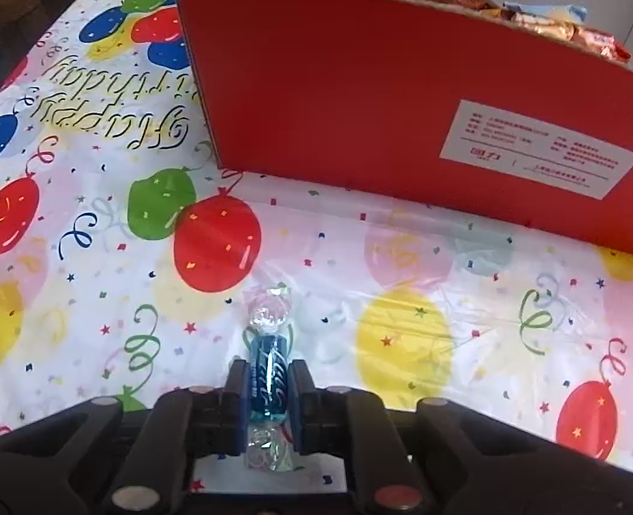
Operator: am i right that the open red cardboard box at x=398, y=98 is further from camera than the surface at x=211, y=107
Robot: no
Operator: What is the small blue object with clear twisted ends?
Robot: It is a wrapped candy.
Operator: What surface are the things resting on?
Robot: They are on a table covered with a festive, balloon-patterned tablecloth.
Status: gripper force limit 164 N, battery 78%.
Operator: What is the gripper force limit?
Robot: 164 N
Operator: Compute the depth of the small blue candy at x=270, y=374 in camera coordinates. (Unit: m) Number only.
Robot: 0.140
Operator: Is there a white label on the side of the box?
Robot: Yes, there is.
